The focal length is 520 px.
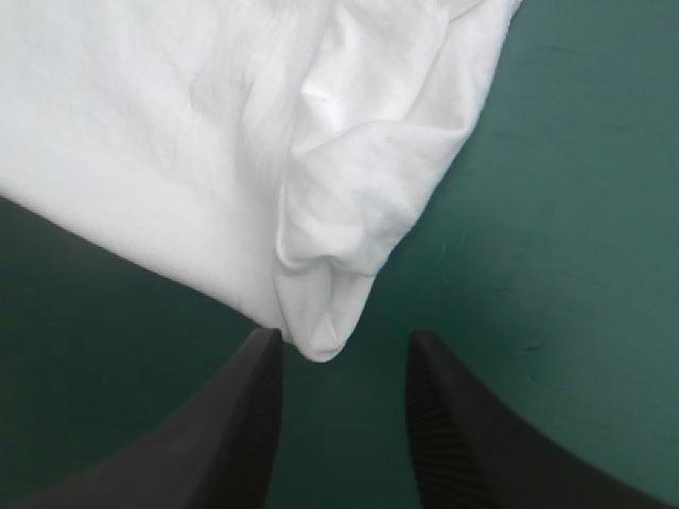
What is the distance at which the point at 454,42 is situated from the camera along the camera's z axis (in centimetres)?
16.8

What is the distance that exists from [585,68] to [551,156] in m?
0.031

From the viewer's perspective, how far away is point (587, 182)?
178mm

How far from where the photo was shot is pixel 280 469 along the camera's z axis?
0.196 metres

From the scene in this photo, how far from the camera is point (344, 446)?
7.58 inches

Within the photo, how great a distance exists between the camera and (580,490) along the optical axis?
0.064 m

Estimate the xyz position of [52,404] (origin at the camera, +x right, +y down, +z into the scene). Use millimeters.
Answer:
(-114, 70, 211)

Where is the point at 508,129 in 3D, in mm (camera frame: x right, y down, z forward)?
(59, -35, 183)

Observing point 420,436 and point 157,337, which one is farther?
point 157,337

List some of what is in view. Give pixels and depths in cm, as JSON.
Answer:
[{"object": "T-shirt", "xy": [160, 138], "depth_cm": 19.9}]

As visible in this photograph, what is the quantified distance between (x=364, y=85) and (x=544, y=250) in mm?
83

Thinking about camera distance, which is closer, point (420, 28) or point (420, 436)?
point (420, 436)

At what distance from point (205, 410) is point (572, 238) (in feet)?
0.462

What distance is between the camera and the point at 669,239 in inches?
6.82

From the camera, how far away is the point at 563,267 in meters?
0.179

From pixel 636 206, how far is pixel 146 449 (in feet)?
0.545

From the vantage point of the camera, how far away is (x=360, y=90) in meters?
0.169

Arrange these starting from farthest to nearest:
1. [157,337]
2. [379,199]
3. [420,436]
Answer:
[157,337] → [379,199] → [420,436]
